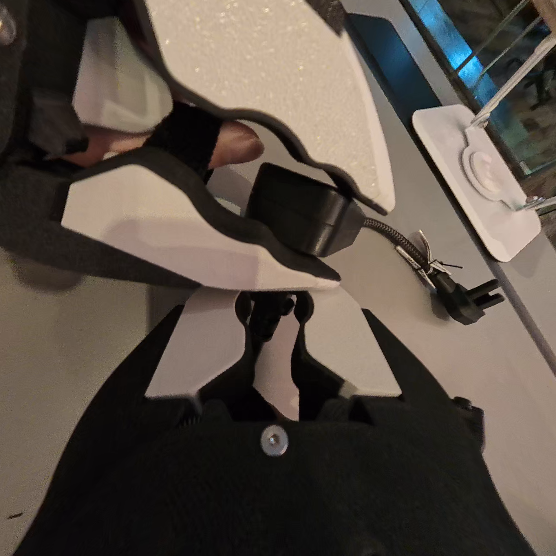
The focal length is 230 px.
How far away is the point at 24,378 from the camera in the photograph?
0.115 m

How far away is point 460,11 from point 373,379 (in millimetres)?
4667

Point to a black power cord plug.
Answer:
(268, 318)

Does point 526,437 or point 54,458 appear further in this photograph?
point 526,437

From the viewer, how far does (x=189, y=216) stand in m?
0.066

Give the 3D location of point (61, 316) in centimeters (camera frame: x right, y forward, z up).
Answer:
(-11.7, 12.6, -2.1)

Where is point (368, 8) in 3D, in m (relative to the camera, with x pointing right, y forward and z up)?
(0.133, 0.345, 0.399)

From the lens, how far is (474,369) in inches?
8.91

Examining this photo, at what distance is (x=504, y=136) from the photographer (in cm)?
223.6

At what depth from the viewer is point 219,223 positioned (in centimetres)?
7.2

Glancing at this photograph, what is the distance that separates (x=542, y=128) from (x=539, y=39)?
1313 millimetres

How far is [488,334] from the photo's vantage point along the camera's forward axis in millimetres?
247

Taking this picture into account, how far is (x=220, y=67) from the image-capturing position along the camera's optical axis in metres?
0.051

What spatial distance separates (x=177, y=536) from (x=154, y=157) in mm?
79

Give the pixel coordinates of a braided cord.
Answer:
(394,237)

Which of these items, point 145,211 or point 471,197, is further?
point 471,197

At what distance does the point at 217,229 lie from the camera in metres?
0.070

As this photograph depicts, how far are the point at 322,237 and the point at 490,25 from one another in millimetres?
5089

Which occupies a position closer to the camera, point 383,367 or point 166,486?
point 166,486

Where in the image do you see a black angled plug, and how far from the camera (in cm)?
[463, 303], 20.3 cm
